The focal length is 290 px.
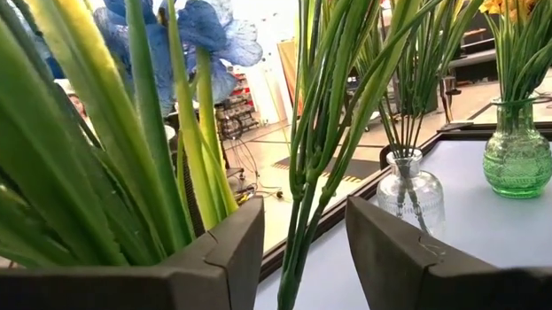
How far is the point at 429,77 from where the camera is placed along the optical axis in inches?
9.76

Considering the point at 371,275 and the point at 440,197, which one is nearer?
the point at 371,275

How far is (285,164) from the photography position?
3756 millimetres

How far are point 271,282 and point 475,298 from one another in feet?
1.083

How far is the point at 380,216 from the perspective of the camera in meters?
0.084

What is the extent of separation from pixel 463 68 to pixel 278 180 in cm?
256.7

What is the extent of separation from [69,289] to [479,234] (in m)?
0.404

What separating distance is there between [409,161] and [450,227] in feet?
0.480

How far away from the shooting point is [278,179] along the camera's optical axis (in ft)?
11.036

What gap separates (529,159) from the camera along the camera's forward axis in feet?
1.163

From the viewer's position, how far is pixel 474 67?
881mm

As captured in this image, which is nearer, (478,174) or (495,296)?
(495,296)

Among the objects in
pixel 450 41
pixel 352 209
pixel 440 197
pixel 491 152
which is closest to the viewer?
pixel 352 209

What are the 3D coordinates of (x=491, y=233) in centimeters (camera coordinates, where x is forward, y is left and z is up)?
(32.6, -25.1, -9.1)

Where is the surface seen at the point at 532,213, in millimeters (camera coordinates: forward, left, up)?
(339, -312, -72)

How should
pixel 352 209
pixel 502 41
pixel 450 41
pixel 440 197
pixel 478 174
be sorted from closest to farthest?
pixel 352 209 → pixel 450 41 → pixel 440 197 → pixel 502 41 → pixel 478 174

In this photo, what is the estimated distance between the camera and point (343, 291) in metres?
0.302

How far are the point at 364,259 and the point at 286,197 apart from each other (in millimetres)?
2741

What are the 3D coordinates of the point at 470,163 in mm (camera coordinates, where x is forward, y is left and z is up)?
(511, -352, -15)

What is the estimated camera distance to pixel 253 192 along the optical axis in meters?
3.124

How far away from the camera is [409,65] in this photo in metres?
0.248

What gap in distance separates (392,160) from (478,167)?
1.017 feet

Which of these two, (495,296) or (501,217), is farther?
(501,217)
